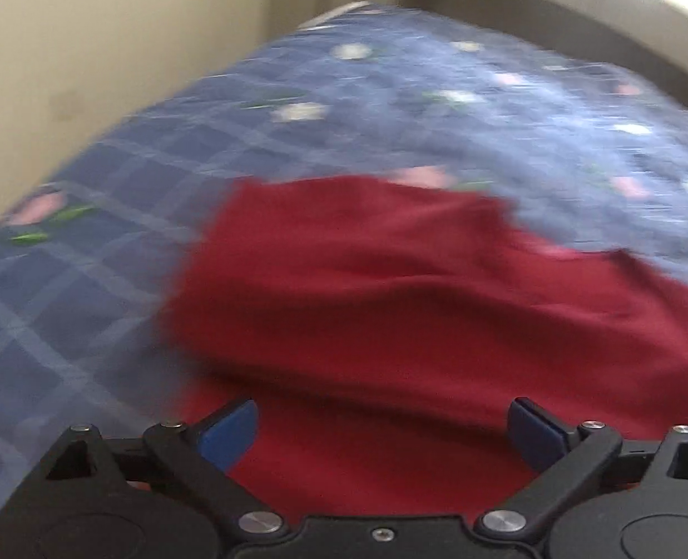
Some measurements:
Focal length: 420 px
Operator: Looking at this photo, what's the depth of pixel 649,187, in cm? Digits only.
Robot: 43.4
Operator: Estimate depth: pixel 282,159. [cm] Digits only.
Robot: 35.4
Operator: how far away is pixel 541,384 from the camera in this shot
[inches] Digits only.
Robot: 8.6
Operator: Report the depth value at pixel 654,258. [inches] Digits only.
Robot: 13.2
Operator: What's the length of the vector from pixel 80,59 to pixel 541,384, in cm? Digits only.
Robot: 125.6
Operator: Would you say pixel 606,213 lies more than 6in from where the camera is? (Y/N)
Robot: Y
